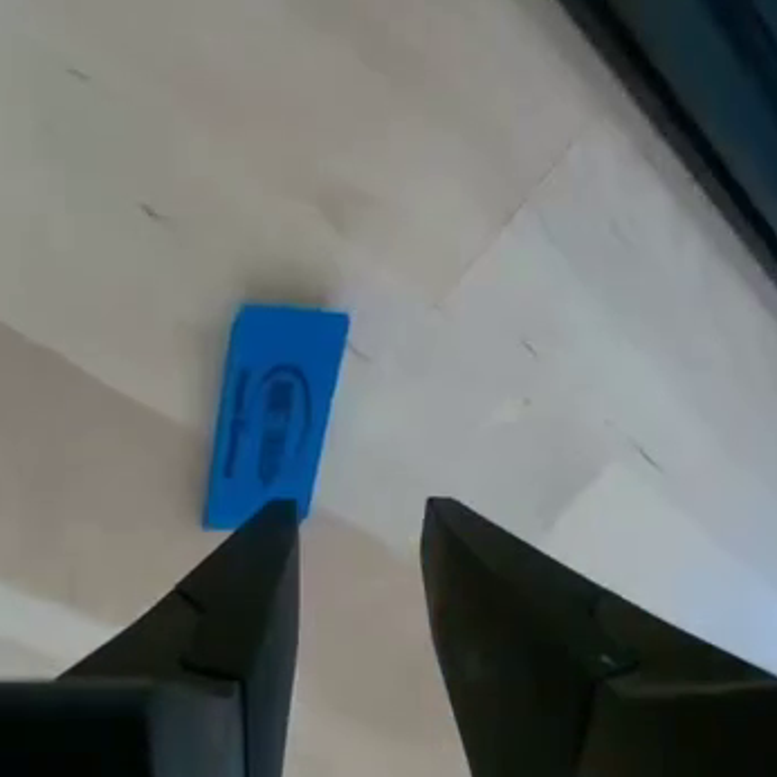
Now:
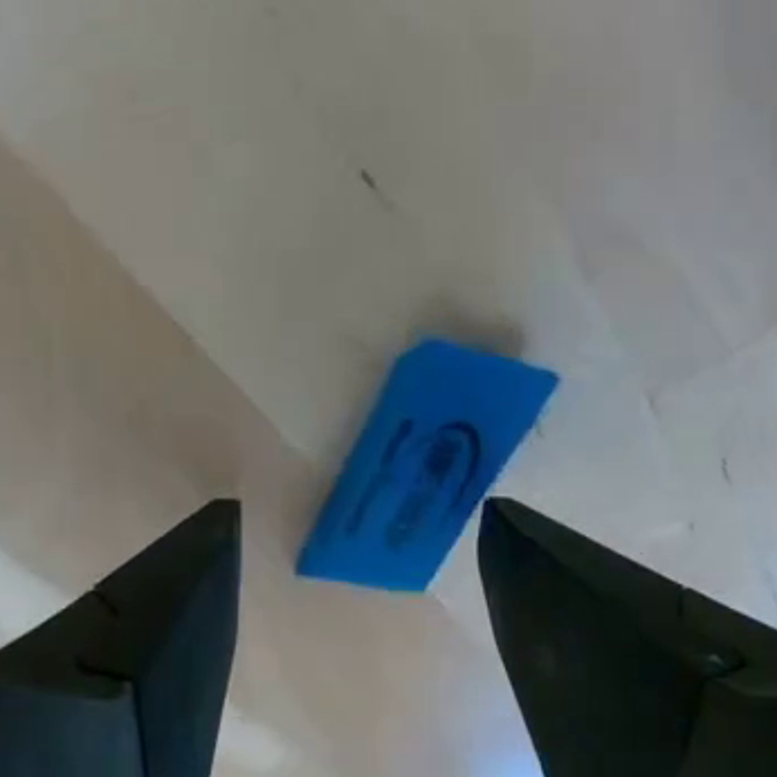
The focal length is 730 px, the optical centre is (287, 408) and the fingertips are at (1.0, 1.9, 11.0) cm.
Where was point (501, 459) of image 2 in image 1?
[329, 388]
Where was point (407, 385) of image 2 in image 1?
[239, 347]
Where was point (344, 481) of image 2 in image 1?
[218, 438]
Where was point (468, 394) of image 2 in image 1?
[284, 342]
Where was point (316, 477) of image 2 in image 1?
[199, 442]
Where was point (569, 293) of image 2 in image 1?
[331, 242]
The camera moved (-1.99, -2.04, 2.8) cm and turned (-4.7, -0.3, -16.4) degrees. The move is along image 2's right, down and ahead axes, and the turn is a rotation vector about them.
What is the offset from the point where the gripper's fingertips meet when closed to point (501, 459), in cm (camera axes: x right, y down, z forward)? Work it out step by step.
Same point in image 1: (329, 388)
Lens distortion: small
With the camera's turn undone = (329, 388) rotated by (4.7, 0.3, 16.4) degrees = (346, 342)
Disparity in x = 346 - 501 = -155 px
Pixels from centre = 346 - 287 = 59 px
Depth = (focal length * move right - pixels from centre * move ahead) / disparity = (730 * (-1.99) - 59 * 2.8) / (-155) = (-1452.7 - 165.2) / (-155) = -1617.9 / (-155) = 10.4 cm
Right of the camera = (x - centre x) * depth / focal length = (501 - 287) * 10.4 / 730 = 3.0 cm
Down from the camera = (y - centre y) * depth / focal length = (459 - 408) * 10.4 / 730 = 0.7 cm
From the fingertips = (right, down, depth) - fingertips = (3.0, 0.7, 10.4) - (1.0, 1.9, 11.0) = (2.0, -1.2, -0.6) cm
Would closing now pinch that exact spot? maybe
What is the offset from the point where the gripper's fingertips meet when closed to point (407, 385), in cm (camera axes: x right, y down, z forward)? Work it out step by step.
Same point in image 1: (239, 347)
Lens distortion: small
With the camera's turn undone = (239, 347) rotated by (4.7, 0.3, 16.4) degrees = (270, 276)
Disparity in x = 270 - 407 = -137 px
Pixels from centre = 270 - 287 = -17 px
Depth = (focal length * move right - pixels from centre * move ahead) / disparity = (730 * (-1.99) - (-17) * 2.8) / (-137) = (-1452.7 - (-47.6)) / (-137) = -1405.1 / (-137) = 10.3 cm
Right of the camera = (x - centre x) * depth / focal length = (407 - 287) * 10.3 / 730 = 1.7 cm
Down from the camera = (y - centre y) * depth / focal length = (385 - 408) * 10.3 / 730 = -0.3 cm
From the fingertips = (right, down, depth) - fingertips = (1.7, -0.3, 10.3) - (1.0, 1.9, 11.0) = (0.7, -2.2, -0.7) cm
Would closing now pinch that exact spot? no
